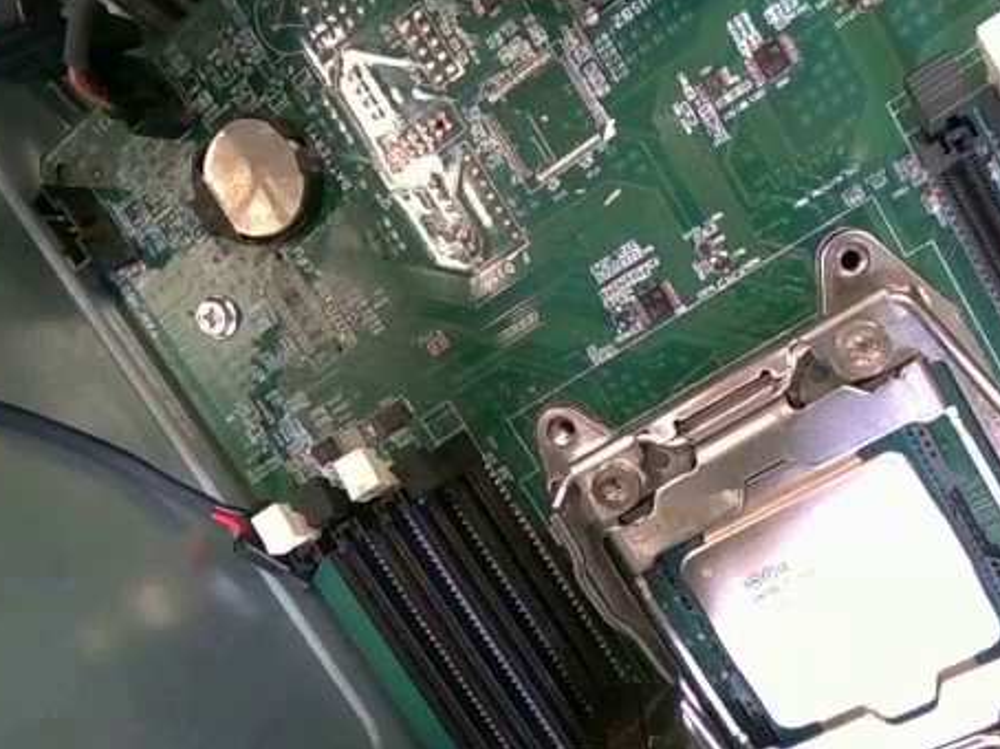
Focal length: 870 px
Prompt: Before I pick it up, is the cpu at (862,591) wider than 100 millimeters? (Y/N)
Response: N

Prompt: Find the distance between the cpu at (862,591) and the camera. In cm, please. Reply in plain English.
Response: Along the camera's viewing axis, the cpu at (862,591) is 14.5 centimeters out.

